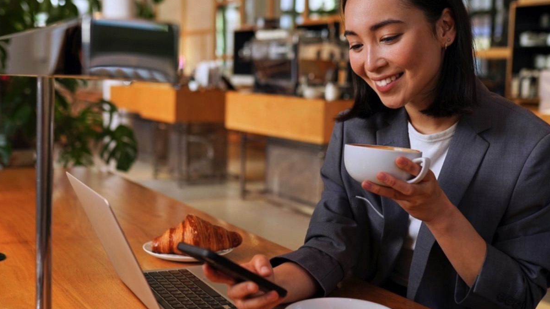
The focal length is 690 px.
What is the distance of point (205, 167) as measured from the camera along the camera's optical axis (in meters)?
6.96

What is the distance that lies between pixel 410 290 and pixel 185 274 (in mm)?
395

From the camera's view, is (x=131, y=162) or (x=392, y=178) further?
(x=131, y=162)

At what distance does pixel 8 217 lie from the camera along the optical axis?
60.7 inches

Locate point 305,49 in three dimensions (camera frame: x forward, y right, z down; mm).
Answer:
(5449, 241, -832)

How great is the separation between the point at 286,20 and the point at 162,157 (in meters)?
3.11

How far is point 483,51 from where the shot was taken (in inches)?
285

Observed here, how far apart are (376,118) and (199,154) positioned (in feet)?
18.6

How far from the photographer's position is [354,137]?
53.0 inches

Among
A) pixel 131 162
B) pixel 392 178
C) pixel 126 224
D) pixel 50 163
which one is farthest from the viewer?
pixel 131 162

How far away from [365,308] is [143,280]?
0.96ft

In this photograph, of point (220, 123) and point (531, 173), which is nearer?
point (531, 173)

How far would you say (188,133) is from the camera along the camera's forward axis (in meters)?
6.88

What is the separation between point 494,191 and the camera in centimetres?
116

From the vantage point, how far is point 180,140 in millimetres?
6886

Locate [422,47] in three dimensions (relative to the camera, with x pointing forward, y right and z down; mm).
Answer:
(1147, 247, -180)

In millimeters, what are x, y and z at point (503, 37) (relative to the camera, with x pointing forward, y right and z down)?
(7084, 2365, -1209)

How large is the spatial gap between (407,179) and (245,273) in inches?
9.7

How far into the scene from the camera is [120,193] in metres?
1.80

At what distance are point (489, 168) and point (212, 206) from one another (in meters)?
4.60

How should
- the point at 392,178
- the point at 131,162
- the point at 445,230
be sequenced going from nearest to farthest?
the point at 392,178, the point at 445,230, the point at 131,162

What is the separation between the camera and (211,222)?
1392 mm
